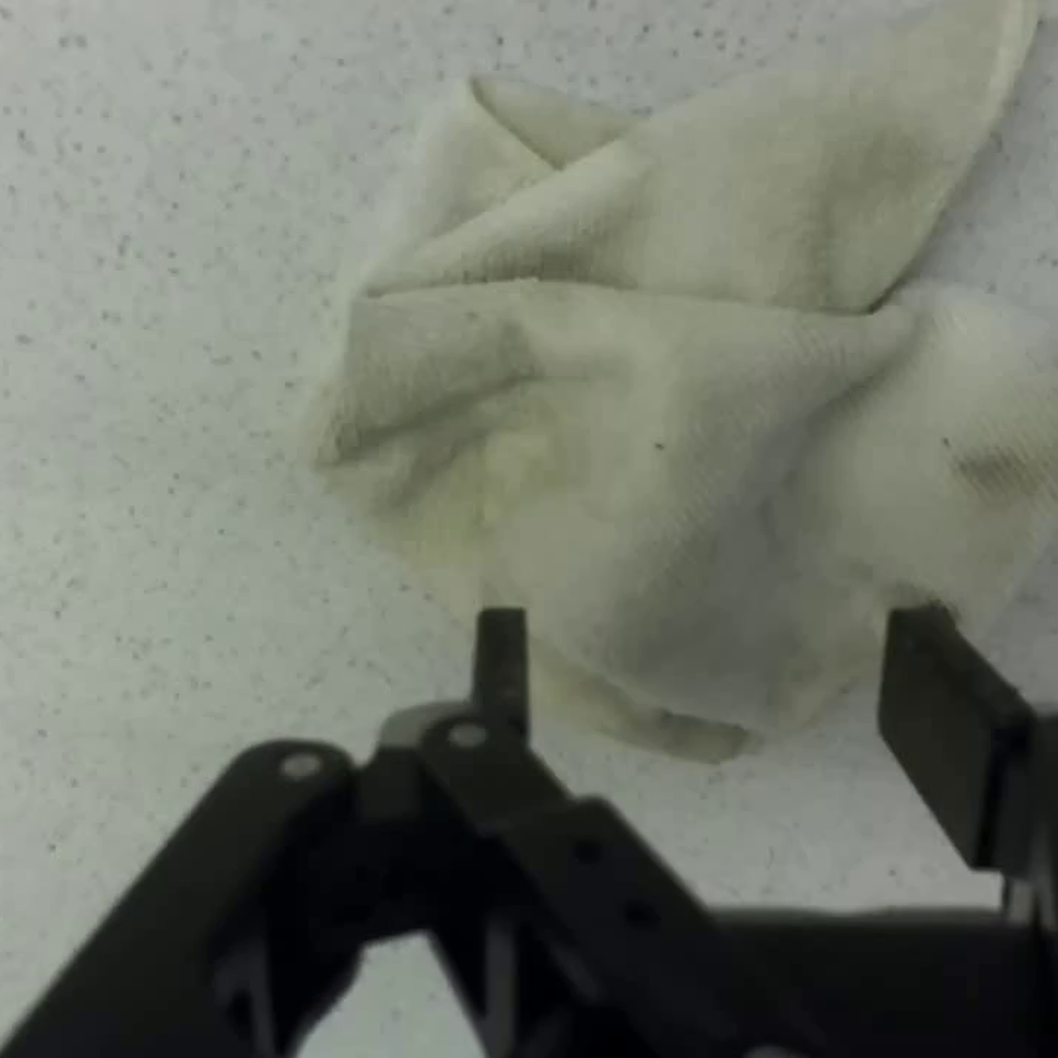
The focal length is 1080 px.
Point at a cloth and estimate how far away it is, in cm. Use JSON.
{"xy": [689, 443], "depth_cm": 22.0}
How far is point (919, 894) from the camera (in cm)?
32.9
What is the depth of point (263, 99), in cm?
21.8
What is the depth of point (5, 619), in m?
0.266
